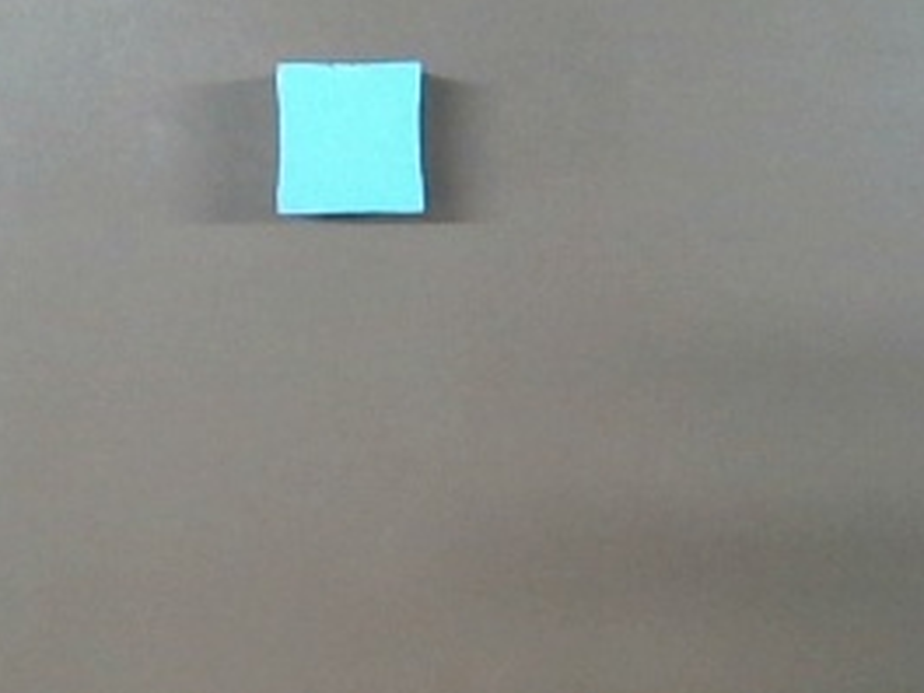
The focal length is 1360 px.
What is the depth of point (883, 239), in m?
0.605
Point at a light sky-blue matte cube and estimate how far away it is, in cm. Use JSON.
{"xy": [344, 110], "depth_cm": 54.9}
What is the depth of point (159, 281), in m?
0.619
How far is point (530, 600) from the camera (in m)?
0.634
